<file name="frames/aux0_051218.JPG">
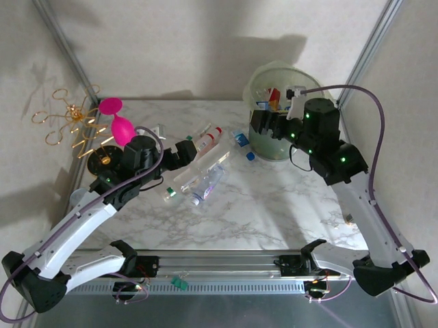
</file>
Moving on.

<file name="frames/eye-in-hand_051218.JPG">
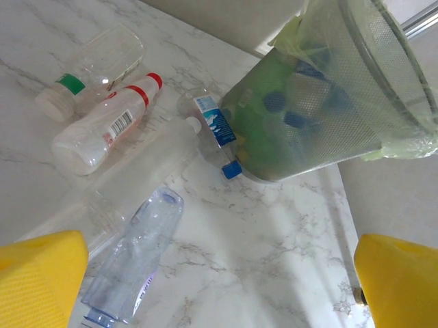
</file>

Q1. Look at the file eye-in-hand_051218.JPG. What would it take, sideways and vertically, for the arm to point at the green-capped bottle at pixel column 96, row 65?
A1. Left: 16.5 cm, then up: 1.3 cm.

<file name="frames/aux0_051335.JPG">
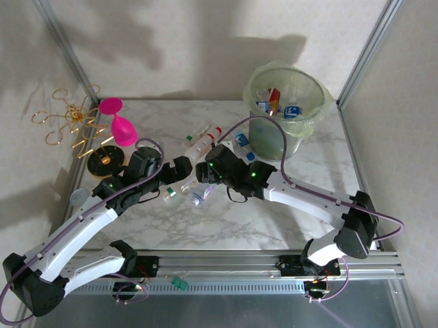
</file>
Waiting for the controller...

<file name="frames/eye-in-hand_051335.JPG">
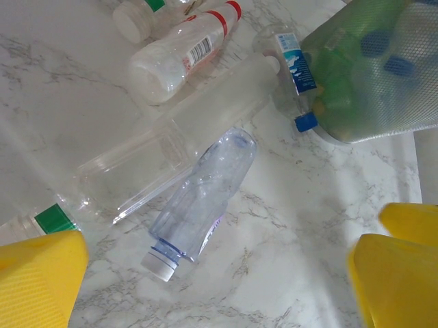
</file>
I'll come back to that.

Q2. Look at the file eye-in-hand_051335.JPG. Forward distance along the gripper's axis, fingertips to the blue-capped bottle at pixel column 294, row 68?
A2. 32.8 cm.

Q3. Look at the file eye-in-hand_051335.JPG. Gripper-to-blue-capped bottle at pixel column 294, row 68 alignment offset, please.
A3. Right: 10.1 cm, then up: 0.3 cm.

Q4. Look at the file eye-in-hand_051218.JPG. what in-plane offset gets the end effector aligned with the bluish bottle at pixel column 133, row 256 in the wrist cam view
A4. Left: 11.1 cm, then down: 19.9 cm.

